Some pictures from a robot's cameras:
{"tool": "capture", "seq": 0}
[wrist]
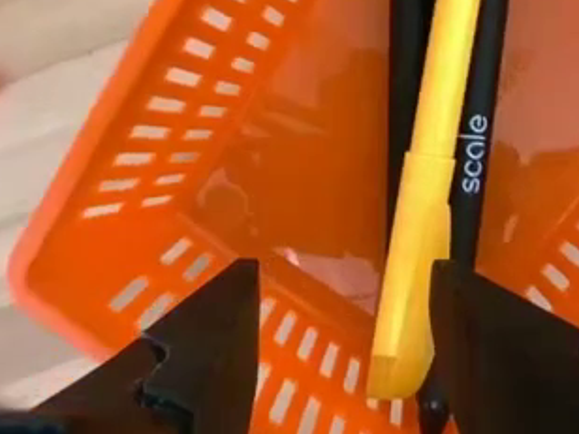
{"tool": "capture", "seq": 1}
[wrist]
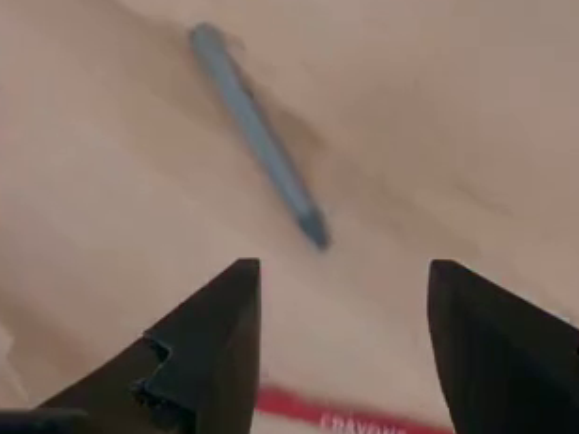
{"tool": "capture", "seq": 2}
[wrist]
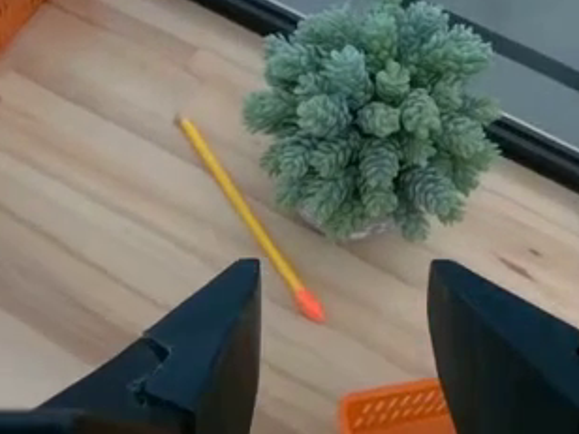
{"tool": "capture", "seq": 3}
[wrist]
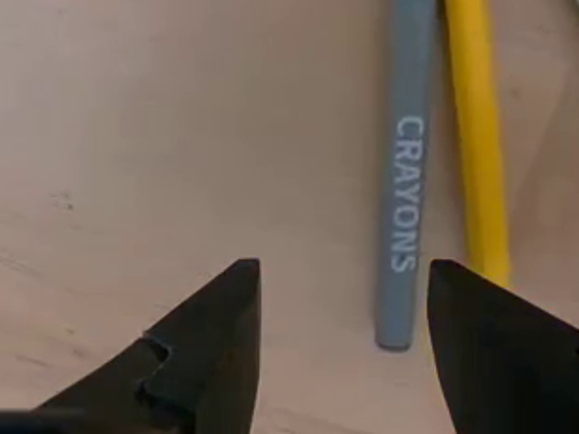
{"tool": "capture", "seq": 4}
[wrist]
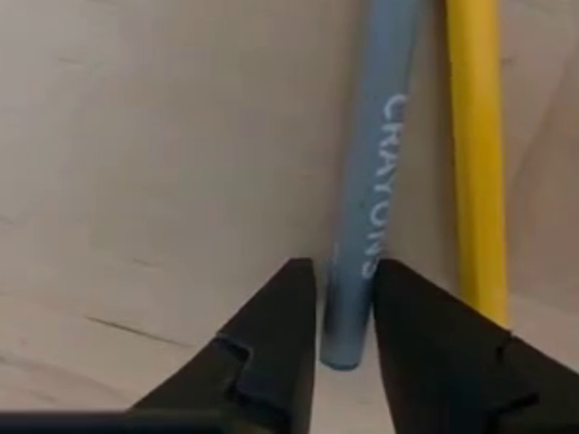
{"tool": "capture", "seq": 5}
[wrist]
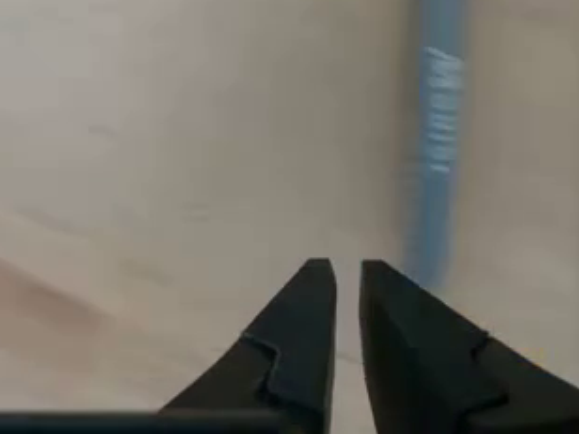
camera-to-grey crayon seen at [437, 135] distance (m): 0.12
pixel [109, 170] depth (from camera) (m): 0.13
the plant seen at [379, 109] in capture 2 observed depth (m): 0.30
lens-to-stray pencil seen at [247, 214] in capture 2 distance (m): 0.41
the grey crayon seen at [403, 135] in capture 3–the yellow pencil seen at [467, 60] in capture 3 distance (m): 0.02
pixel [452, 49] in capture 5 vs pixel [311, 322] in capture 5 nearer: pixel [311, 322] in capture 5
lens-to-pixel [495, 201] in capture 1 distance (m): 0.20
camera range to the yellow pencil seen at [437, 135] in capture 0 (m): 0.13
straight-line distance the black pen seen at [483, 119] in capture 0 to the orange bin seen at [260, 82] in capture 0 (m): 0.06
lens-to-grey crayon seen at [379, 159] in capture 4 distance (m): 0.10
